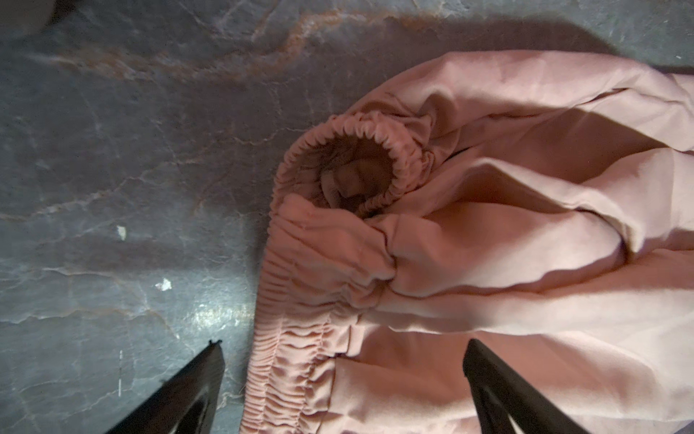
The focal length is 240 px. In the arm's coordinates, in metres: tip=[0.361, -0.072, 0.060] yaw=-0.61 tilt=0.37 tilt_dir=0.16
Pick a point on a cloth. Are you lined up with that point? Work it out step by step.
Cloth: at (557, 201)
Spot straight below the gripper: (336, 339)
Gap right in the image ~ 0.078 m
Gap up in the image ~ 0.056 m
Image right, in the arm's axes = (cos(yaw), sin(yaw)) = (cos(-0.61), sin(-0.61)) = (0.820, -0.573)
Image up, in the arm's axes = (-sin(yaw), cos(yaw)) = (0.573, 0.820)
Move = gap right * image right + gap up * image up = 0.078 * (0.820, -0.573) + 0.056 * (0.573, 0.820) = (0.096, 0.001) m
Goal = tip + move = (0.361, -0.072) + (0.096, 0.001) = (0.457, -0.071) m
Length of the move = sqrt(0.096**2 + 0.001**2) = 0.096 m
Lined up (within 0.02 m)? 0.096 >= 0.02, so no
